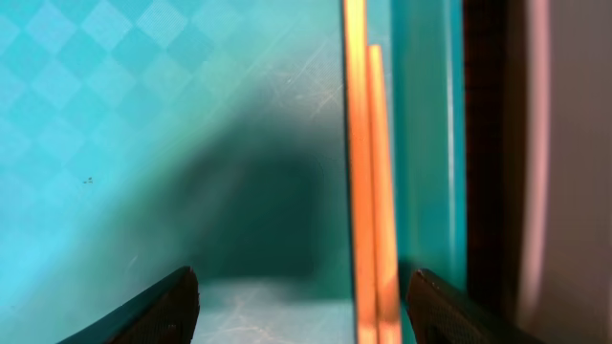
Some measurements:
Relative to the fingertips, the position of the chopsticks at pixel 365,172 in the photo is higher.
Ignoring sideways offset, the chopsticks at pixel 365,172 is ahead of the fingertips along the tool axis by 0.020 metres.
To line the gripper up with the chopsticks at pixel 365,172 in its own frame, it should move 0.020 metres to the right and 0.028 metres up.
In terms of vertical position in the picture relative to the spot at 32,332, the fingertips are further up.
